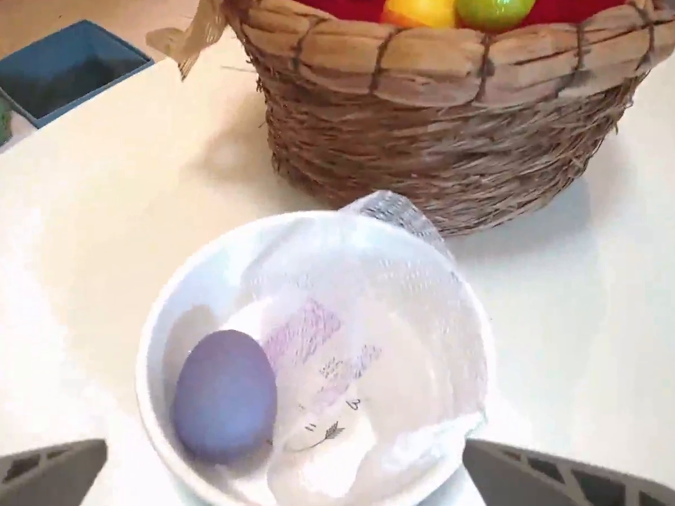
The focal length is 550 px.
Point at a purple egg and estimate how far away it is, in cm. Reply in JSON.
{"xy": [226, 392], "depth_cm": 20.9}
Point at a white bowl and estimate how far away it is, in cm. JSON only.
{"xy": [426, 400], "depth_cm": 21.3}
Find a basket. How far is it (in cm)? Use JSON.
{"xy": [476, 125], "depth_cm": 23.3}
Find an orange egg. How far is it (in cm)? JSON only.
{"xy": [421, 1], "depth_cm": 23.4}
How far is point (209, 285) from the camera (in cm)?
24.7
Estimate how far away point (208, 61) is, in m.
0.432
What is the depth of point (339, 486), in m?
0.204
